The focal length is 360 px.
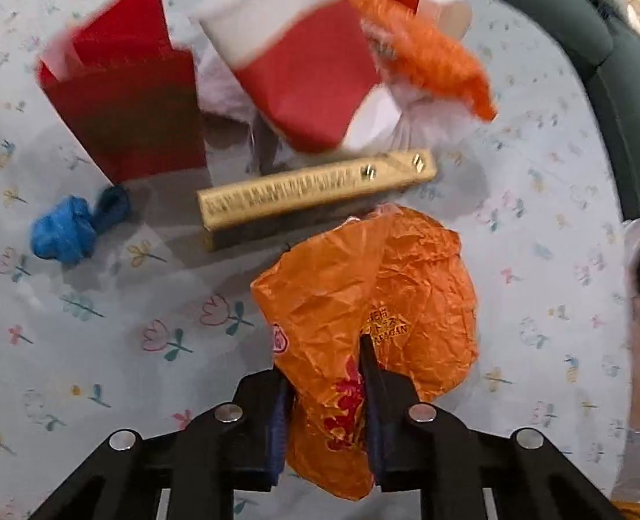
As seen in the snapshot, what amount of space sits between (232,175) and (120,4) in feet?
0.34

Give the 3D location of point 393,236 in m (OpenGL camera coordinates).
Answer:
(0.028, 0.009, -0.134)

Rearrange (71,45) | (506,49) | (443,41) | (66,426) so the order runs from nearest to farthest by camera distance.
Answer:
(71,45) → (66,426) → (443,41) → (506,49)

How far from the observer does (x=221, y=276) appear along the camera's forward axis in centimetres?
15.8

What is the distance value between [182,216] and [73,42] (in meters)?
0.10

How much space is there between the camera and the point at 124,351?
0.456 feet

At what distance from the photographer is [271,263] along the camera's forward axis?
0.17 m

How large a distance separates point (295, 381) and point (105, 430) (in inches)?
4.19

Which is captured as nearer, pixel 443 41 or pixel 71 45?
pixel 71 45

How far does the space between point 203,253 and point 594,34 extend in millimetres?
1050

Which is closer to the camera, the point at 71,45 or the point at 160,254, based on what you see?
the point at 71,45

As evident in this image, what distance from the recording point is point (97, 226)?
0.471 ft

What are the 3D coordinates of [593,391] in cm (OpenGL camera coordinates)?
(19.4, -9.5, -18.5)

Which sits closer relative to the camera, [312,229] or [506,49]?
[312,229]

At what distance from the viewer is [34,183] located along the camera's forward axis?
5.81 inches

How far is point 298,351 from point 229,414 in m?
0.03

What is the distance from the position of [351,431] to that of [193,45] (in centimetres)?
23.7

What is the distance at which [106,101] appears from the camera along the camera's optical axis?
100 millimetres

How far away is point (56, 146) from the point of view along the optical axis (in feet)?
0.51

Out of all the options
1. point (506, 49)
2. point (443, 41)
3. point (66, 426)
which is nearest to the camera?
point (66, 426)

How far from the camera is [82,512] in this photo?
0.147 ft

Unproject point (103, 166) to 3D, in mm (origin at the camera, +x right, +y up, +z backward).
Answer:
(-100, 43, -138)

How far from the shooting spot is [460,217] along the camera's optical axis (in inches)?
7.73
